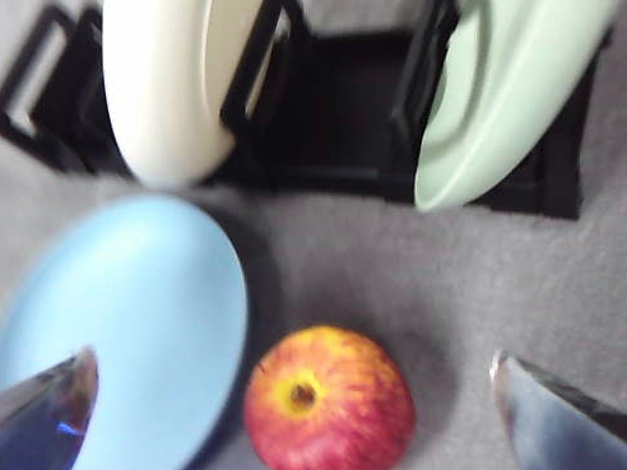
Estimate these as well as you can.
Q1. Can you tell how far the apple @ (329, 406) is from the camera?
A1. 230 mm

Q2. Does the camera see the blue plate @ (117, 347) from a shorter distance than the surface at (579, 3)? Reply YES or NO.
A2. NO

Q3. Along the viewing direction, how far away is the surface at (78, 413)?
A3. 96 mm

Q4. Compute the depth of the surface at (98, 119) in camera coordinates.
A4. 384 mm

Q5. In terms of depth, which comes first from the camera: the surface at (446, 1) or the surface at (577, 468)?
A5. the surface at (577, 468)

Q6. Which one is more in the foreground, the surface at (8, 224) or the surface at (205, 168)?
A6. the surface at (205, 168)

